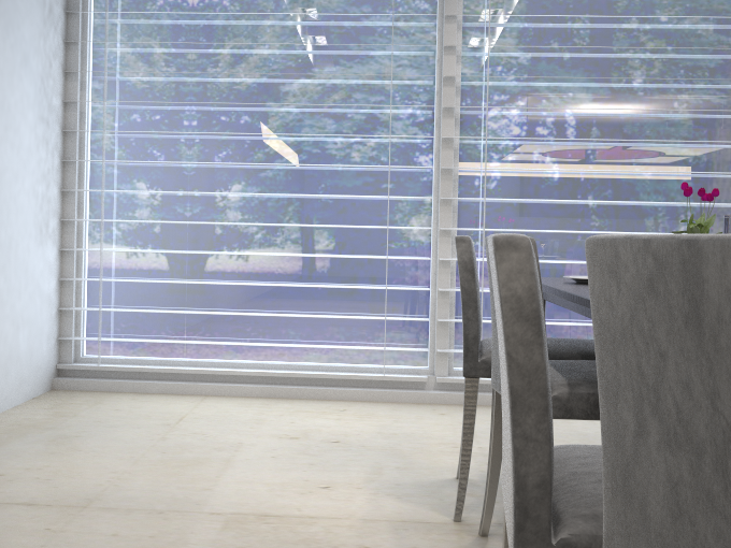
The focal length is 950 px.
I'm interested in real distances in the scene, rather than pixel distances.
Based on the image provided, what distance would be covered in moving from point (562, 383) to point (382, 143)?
2590 millimetres

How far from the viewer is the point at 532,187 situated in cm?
446

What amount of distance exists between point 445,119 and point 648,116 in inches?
37.0

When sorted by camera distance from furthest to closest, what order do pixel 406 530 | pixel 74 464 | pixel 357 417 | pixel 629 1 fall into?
1. pixel 629 1
2. pixel 357 417
3. pixel 74 464
4. pixel 406 530

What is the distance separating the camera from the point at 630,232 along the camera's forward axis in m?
4.37

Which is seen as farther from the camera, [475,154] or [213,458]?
[475,154]

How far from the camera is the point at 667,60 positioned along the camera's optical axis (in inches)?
174

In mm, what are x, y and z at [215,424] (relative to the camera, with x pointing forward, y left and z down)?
(3707, 586, 589)

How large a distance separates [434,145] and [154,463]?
2084 mm

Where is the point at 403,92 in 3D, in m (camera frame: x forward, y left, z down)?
(4.46, -0.18, -0.85)

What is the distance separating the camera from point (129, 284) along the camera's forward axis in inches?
178

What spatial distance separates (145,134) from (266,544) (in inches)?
105

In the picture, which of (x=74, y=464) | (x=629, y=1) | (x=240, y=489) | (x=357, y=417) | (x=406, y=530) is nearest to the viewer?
(x=406, y=530)

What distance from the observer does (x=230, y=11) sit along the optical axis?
176 inches

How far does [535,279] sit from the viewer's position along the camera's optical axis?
1.07m

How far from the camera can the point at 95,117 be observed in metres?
4.50

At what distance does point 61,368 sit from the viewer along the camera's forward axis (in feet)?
14.5

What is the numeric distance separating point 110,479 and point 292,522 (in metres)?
0.68

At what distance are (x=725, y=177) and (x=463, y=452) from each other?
2507mm

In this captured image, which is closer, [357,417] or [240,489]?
[240,489]

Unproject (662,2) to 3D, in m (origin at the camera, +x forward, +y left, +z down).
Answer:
(4.41, -1.37, -1.25)

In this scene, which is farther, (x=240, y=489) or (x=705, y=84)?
(x=705, y=84)

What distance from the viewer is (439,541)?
7.85ft
